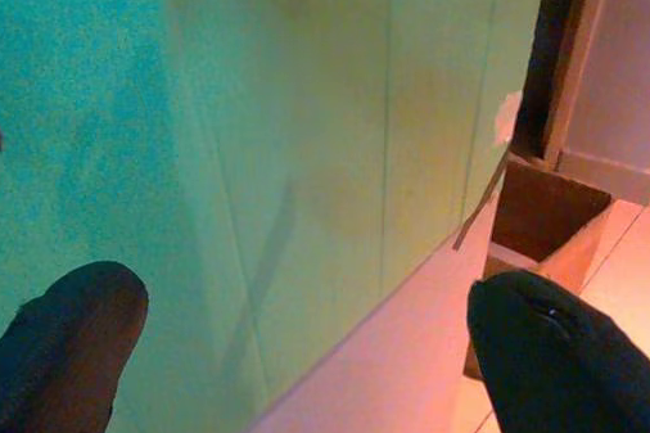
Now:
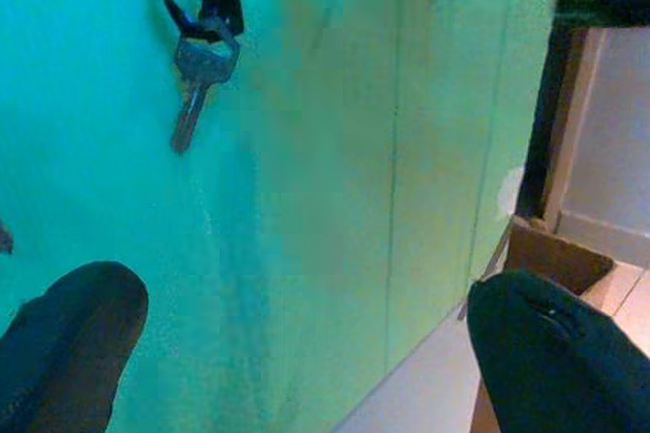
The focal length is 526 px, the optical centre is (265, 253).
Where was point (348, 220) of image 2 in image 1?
[340, 138]
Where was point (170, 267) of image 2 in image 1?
[160, 176]
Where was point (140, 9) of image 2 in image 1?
out of view
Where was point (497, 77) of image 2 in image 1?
out of view
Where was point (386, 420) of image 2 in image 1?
[380, 345]
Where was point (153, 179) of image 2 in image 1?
[139, 83]
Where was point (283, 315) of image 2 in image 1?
[275, 232]
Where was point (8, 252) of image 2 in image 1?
out of view
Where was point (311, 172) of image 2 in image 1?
[301, 85]
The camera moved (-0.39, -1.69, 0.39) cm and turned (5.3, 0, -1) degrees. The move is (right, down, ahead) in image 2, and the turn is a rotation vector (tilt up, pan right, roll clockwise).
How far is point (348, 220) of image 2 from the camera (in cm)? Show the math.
In image 1: (340, 138)
Lens distortion: small
Without the rotation = (340, 138) rotated by (-5.3, 0, 1) degrees = (340, 189)
Parallax in y = 189 - 220 = -31 px
Pixels from centre = 189 - 253 = -64 px
Depth = (focal length * move down - pixels from centre * move ahead) / parallax = (526 * (-1.69) - (-64) * 0.39) / (-31) = (-888.94 - (-24.96)) / (-31) = -863.98 / (-31) = 27.9 cm
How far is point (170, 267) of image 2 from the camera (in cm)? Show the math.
In image 1: (160, 176)
Lens distortion: small
Without the rotation = (160, 176) rotated by (-5.3, 0, 1) degrees = (162, 223)
Parallax in y = 223 - 267 = -44 px
Pixels from centre = 223 - 253 = -30 px
Depth = (focal length * move down - pixels from centre * move ahead) / parallax = (526 * (-1.69) - (-30) * 0.39) / (-44) = (-888.94 - (-11.7)) / (-44) = -877.24 / (-44) = 19.9 cm
